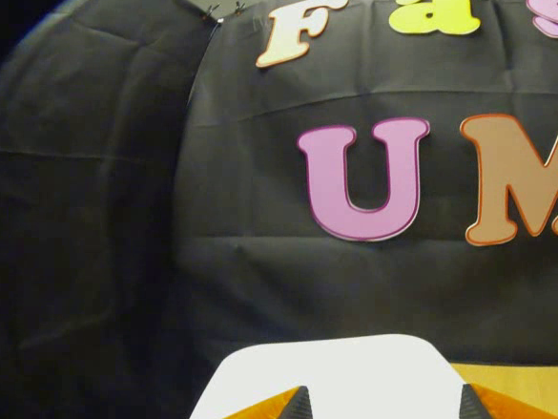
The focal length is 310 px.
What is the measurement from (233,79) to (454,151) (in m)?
0.687

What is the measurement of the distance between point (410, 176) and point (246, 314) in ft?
2.045

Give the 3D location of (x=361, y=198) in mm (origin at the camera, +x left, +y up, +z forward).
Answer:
(-184, 30, 658)

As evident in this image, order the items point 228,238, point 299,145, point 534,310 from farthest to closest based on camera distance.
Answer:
point 228,238 → point 299,145 → point 534,310

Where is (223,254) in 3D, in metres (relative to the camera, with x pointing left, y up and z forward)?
(0.163, -0.137, 0.848)

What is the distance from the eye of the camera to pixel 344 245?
2.233 ft

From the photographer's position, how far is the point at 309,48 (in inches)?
28.40

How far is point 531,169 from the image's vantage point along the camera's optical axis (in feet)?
1.394

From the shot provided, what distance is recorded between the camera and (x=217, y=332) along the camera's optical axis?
886 millimetres

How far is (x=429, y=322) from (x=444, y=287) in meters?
0.109

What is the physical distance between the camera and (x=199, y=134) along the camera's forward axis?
34.74 inches

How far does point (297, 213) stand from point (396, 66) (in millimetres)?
467

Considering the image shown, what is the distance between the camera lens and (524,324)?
44.9 centimetres

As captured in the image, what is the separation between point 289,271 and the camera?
764 millimetres

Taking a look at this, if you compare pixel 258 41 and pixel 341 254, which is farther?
pixel 258 41

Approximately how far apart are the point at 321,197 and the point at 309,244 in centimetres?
13.5

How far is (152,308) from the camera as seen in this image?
2.445 ft

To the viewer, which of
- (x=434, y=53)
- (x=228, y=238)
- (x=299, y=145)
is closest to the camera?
(x=434, y=53)

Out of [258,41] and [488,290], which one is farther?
[258,41]

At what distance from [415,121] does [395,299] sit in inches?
18.03

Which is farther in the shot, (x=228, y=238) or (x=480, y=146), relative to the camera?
(x=228, y=238)

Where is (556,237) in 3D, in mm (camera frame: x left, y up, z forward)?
(-540, -46, 407)

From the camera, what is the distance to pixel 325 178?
2.294 ft
